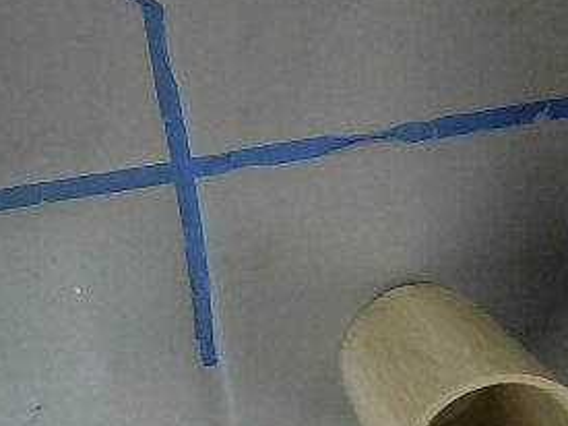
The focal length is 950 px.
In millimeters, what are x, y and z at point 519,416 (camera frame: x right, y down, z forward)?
(108, 93, 440)

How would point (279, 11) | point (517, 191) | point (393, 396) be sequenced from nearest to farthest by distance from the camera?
point (393, 396) < point (279, 11) < point (517, 191)

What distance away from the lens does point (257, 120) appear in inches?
18.17

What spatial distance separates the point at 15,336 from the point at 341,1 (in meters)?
0.227

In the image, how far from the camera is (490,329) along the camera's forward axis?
424 millimetres

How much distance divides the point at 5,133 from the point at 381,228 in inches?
7.42

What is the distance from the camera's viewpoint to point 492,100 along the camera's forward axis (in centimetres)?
47.3

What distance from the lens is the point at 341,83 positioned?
46.3cm

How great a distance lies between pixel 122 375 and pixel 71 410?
0.108ft

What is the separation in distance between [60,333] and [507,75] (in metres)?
0.252

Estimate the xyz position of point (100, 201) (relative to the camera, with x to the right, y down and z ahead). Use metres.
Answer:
(-0.089, -0.006, 0.461)

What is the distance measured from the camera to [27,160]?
0.453 metres

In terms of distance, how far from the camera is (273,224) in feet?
1.550

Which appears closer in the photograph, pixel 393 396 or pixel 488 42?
pixel 393 396

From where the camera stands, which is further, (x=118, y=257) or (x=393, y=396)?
(x=118, y=257)

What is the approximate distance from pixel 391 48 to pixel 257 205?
0.321 feet

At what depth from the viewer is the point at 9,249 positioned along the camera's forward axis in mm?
460

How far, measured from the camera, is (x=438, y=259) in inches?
19.11

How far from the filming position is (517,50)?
0.469 meters

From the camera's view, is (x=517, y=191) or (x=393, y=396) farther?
(x=517, y=191)

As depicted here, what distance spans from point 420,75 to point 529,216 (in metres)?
0.091

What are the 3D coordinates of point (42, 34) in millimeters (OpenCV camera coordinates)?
(-112, -83, 443)

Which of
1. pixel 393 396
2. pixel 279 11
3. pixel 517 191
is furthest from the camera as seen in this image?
pixel 517 191
